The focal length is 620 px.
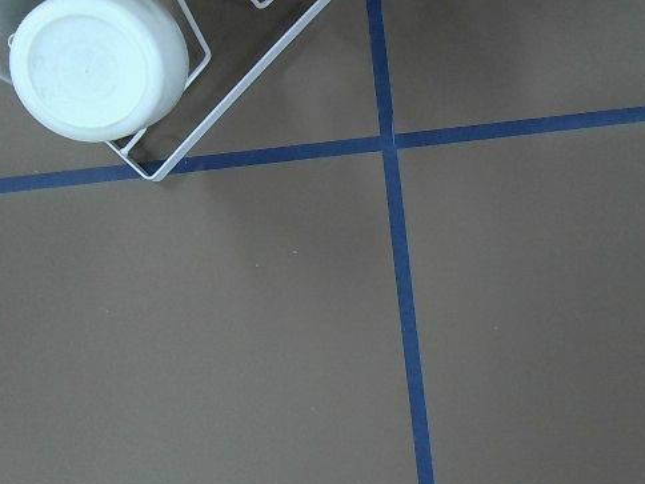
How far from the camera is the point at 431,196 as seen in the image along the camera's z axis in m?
0.391

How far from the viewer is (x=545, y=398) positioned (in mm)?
384

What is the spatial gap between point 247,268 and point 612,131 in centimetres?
24.8

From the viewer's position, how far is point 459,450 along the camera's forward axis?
1.272 ft

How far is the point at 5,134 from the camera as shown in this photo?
0.412 metres

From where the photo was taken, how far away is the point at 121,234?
1.329 feet

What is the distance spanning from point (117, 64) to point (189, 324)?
198 mm

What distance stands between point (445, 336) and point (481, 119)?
0.140 m

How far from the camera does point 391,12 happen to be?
0.395 metres

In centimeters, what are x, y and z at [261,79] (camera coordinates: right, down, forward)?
(-3.9, -10.5, 40.0)

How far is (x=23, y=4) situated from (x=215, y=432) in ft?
0.878

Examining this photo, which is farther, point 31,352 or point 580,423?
point 31,352

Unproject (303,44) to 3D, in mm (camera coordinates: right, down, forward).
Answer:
(-12, -127, 398)

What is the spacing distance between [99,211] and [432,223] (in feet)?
0.702

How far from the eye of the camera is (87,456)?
0.405m

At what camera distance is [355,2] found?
15.60 inches

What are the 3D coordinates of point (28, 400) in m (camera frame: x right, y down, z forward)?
(-0.188, 0.101, 0.408)

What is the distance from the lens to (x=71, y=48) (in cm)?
24.1

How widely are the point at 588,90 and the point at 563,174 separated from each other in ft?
0.184
